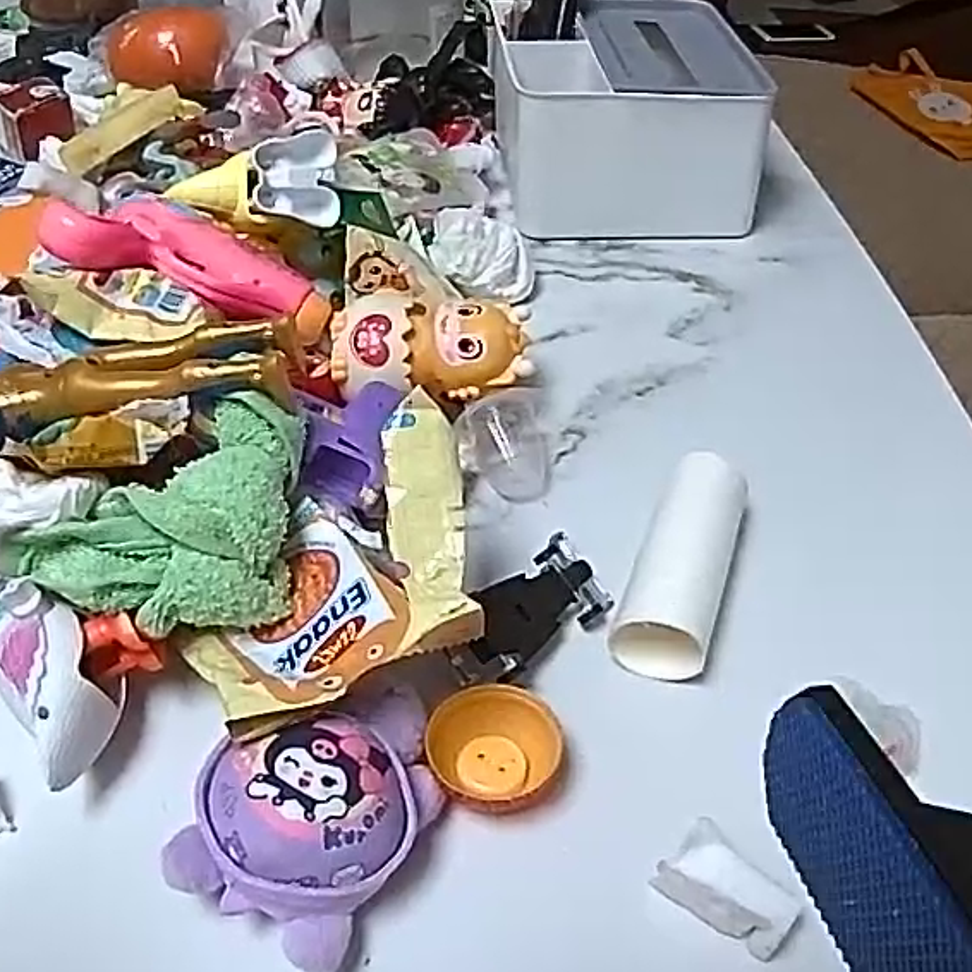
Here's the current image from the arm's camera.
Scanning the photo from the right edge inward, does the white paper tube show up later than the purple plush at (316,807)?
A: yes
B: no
B
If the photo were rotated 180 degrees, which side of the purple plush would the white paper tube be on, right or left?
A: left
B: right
A
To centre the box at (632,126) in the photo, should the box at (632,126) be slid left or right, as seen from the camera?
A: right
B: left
B
